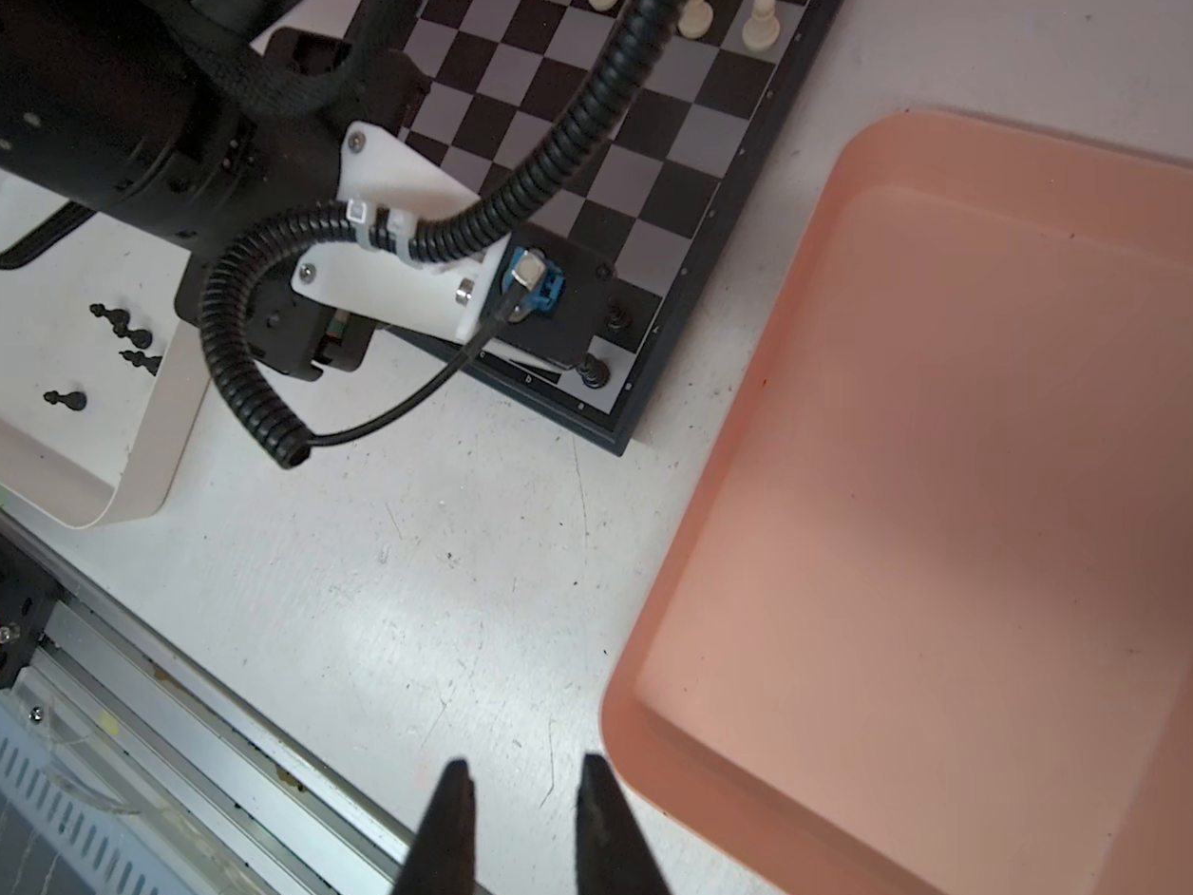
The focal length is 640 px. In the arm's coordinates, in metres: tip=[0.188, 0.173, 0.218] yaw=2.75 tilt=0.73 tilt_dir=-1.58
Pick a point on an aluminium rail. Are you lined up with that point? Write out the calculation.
Aluminium rail: at (192, 698)
Going straight down, the gripper lands at: (658, 640)
Gap right in the picture ≈ -0.267 m
Gap up in the picture ≈ -0.038 m
Picture right, in the arm's axes = (cos(yaw), sin(yaw)) = (cos(2.75), sin(2.75)) = (-0.924, 0.382)
Picture up, in the arm's axes = (-sin(yaw), cos(yaw)) = (-0.382, -0.924)
Move = gap right × picture right + gap up × picture up = -0.267 × (-0.924, 0.382) + (-0.038) × (-0.382, -0.924) = (0.261, -0.067) m
Goal = tip + move = (0.188, 0.173) + (0.261, -0.067) = (0.449, 0.106) m
Distance to move = √(0.261² + (-0.067)²) = 0.269 m
Lined up (within 0.02 m)? 0.269 ≥ 0.02, so no
